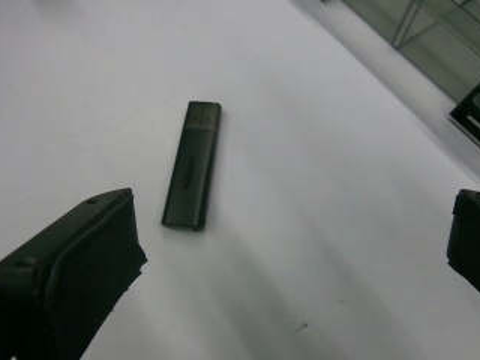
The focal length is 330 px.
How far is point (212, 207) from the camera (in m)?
0.146
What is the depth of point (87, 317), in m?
0.065
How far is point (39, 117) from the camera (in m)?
0.163
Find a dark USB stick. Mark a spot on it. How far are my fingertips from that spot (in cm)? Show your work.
Where the fingertips would meet: pixel (290, 198), depth ≈ 11.2 cm
Dark USB stick: pixel (186, 198), depth ≈ 13.8 cm
Ahead = object depth − fingertip depth = 13.8 − 11.2 = 2.6 cm
Right of the fingertips ≈ -4.2 cm
Down from the fingertips ≈ 0.2 cm
Total distance = √(ahead² + right² + down²) = √(2.6² + (-4.2)² + 0.2²) = 4.9 cm
